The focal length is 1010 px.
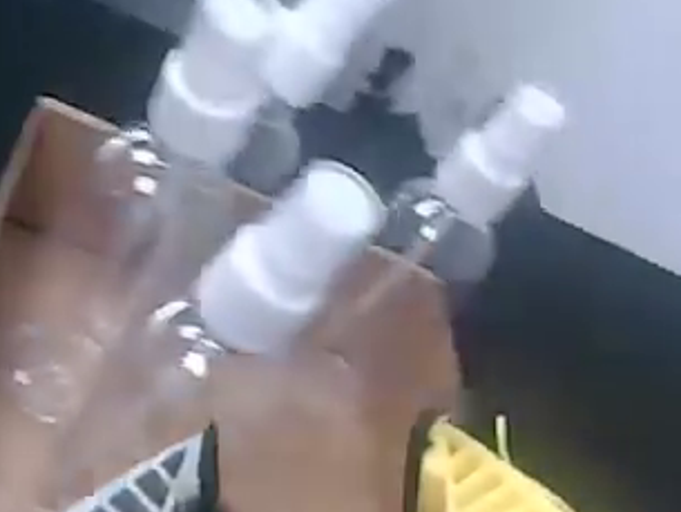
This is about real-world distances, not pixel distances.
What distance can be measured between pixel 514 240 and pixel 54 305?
0.908 feet

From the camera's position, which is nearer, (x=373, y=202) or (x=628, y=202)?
(x=373, y=202)

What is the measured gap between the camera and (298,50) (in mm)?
287

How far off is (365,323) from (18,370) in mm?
134

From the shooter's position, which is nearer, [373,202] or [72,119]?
[373,202]

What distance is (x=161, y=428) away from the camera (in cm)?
25.7

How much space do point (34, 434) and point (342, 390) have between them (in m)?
0.126

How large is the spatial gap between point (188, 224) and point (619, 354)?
0.305 metres

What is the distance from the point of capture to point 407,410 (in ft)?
1.152

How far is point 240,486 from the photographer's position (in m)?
0.328

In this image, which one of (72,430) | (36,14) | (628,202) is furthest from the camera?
(628,202)

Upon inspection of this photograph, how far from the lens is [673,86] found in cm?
69.0

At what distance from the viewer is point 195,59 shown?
24.0cm

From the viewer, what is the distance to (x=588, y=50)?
2.293 ft

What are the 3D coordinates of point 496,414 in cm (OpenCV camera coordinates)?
(6.6, 6.7, 42.9)

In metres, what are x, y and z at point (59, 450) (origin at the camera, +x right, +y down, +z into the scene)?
(-0.084, 0.058, 0.300)

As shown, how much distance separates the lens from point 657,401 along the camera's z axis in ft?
1.661

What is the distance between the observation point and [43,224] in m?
0.354

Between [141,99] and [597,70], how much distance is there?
1.231 ft

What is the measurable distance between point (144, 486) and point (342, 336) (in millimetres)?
281

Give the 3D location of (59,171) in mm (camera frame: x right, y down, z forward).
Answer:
(-96, -29, 345)

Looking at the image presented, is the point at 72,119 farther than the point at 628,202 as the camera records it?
No

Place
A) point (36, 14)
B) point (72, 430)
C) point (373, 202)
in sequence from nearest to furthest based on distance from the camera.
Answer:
point (373, 202) → point (72, 430) → point (36, 14)
